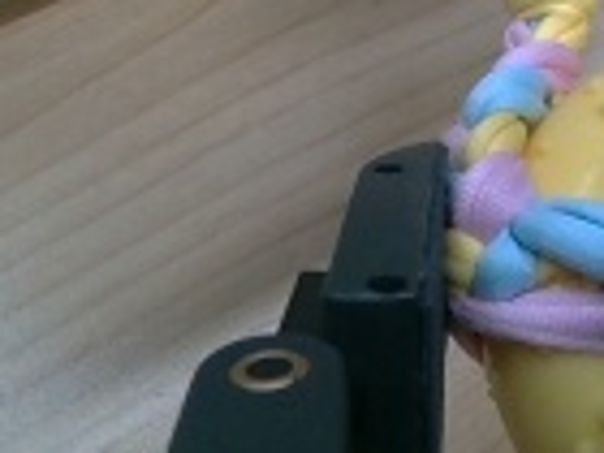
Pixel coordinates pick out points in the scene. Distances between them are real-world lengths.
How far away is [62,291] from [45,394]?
0.017 meters

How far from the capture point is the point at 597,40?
6.81 inches

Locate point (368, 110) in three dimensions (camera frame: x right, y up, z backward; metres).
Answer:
(0.013, 0.021, -0.171)

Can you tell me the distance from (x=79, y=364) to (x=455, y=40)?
0.286ft

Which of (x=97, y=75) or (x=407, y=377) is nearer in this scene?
(x=407, y=377)

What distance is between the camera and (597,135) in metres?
0.095

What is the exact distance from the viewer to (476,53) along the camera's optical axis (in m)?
0.174

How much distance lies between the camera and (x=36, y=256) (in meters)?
0.165

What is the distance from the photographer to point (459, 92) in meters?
0.171

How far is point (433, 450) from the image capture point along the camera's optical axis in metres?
0.079

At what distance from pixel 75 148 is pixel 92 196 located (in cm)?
1.0

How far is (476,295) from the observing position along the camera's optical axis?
91mm

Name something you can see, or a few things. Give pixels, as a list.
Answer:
- braided rope (524, 114)

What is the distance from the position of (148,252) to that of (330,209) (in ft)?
0.101

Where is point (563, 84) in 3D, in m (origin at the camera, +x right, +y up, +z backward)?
(0.035, 0.019, -0.120)

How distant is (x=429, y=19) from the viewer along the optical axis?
0.583 ft

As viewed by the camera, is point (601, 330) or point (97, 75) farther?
point (97, 75)
